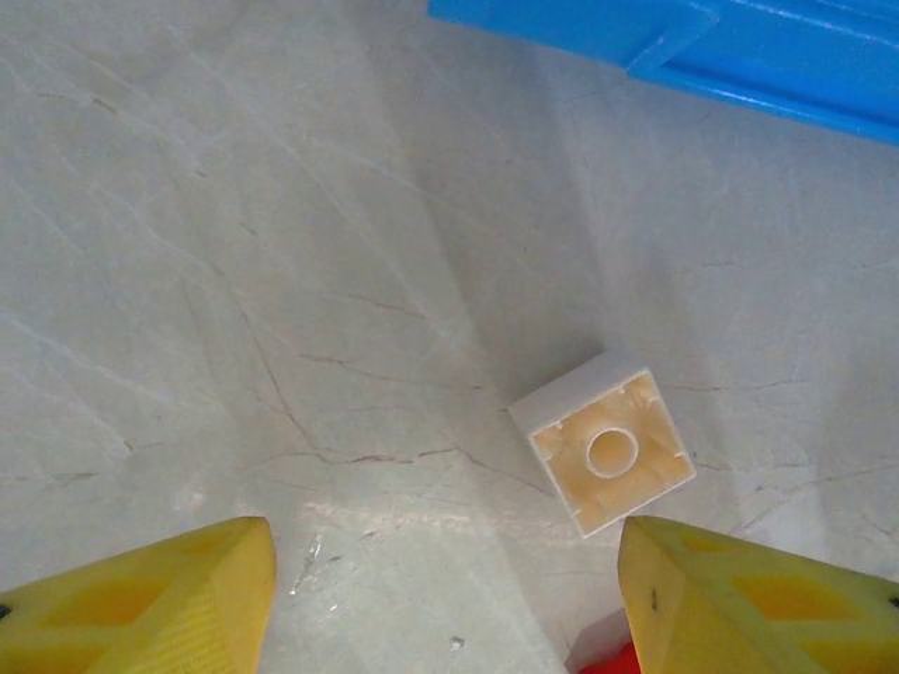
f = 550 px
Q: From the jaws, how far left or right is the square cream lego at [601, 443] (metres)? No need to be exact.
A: right by 0.04
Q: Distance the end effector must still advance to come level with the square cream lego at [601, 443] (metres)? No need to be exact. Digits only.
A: 0.04
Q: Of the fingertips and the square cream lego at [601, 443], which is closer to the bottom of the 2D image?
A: the fingertips
